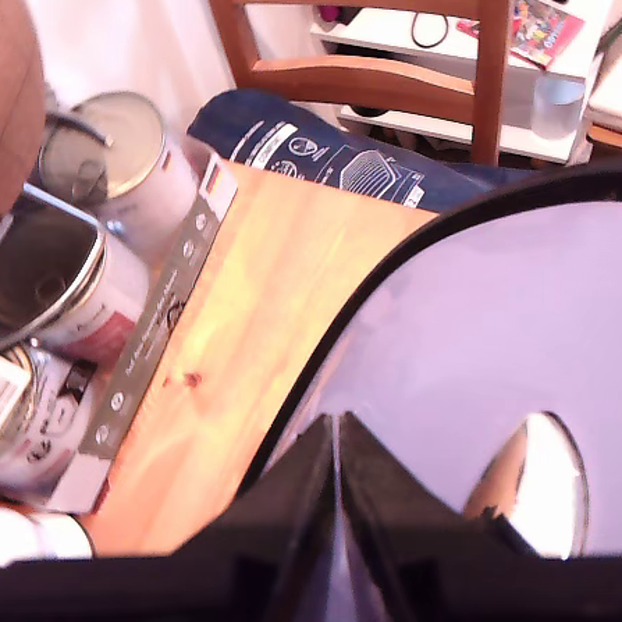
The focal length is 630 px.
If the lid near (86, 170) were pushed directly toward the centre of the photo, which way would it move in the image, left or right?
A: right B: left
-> A: right
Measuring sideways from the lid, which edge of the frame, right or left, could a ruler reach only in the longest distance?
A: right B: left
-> A: right
